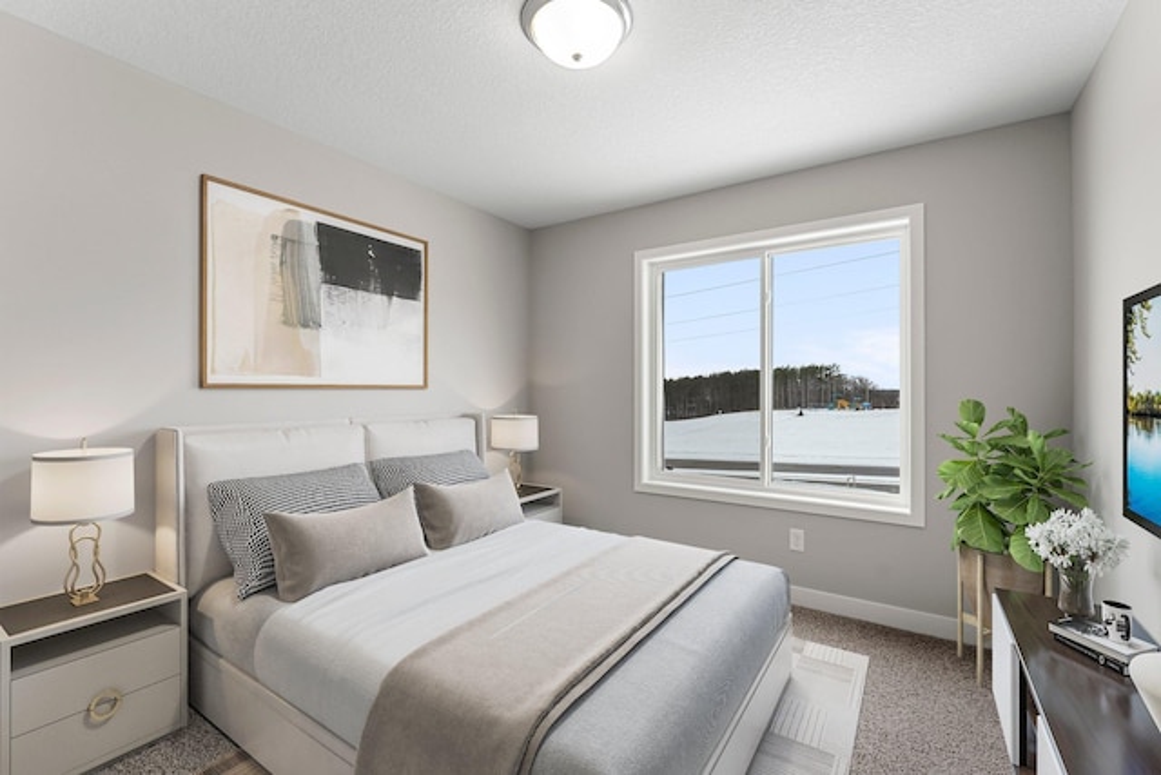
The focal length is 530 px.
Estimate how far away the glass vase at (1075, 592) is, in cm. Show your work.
Opposite edges: (1075, 567), (1075, 617)
Real size ≈ 16.1 cm
Apparent size = 617 − 567 = 50 px
Distance from the camera = focal length × real size ÷ apparent size = 530 × 16.1 ÷ 50 = 170.7 cm
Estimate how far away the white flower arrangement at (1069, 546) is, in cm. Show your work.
Opposite edges: (1050, 514), (1112, 570)
Real size ≈ 26.6 cm
Apparent size = √((1112 − 1050)² + (570 − 514)²) = 84 px
Distance from the camera = focal length × real size ÷ apparent size = 530 × 26.6 ÷ 84 = 167.8 cm
